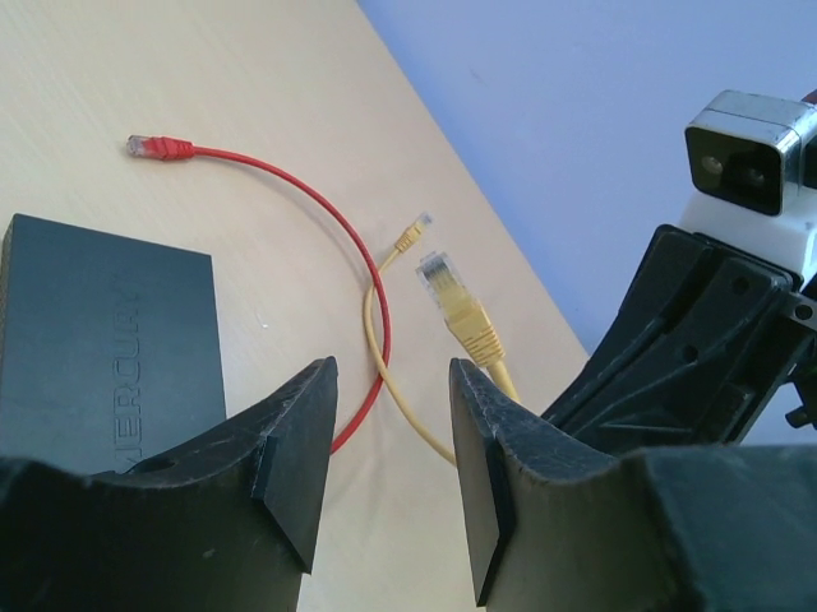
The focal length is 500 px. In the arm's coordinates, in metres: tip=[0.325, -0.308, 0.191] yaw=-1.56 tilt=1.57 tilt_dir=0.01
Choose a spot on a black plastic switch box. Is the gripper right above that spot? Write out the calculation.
Black plastic switch box: at (111, 381)
Where the gripper would land: (163, 508)
Error right in the image ≈ -0.049 m
Error up in the image ≈ 0.044 m
Image right, in the arm's axes = (cos(yaw), sin(yaw)) = (cos(-1.56), sin(-1.56)) = (0.011, -1.000)
Image up, in the arm's axes = (-sin(yaw), cos(yaw)) = (1.000, 0.011)
Move = error right × image right + error up × image up = -0.049 × (0.011, -1.000) + 0.044 × (1.000, 0.011) = (0.043, 0.049) m
New position = tip + move = (0.325, -0.308) + (0.043, 0.049) = (0.368, -0.259) m
Length of the move = √(0.043² + 0.049²) = 0.065 m
Lined up (within 0.02 m)? 0.065 ≥ 0.02, so no
